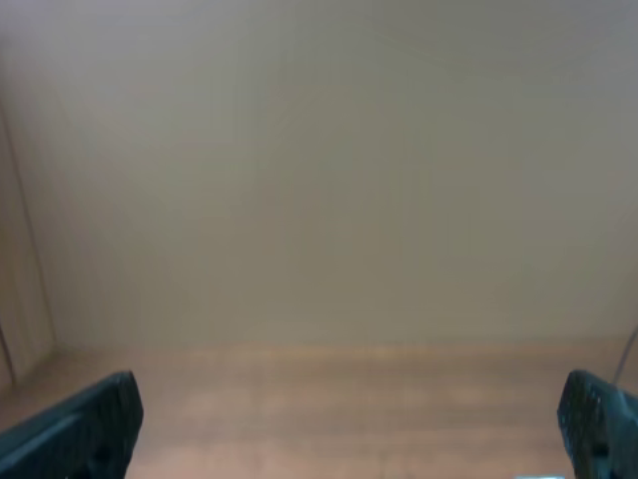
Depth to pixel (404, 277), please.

I'd estimate 0.81 metres.

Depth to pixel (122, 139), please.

I'd estimate 0.76 metres.

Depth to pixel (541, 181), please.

I'd estimate 0.74 metres.

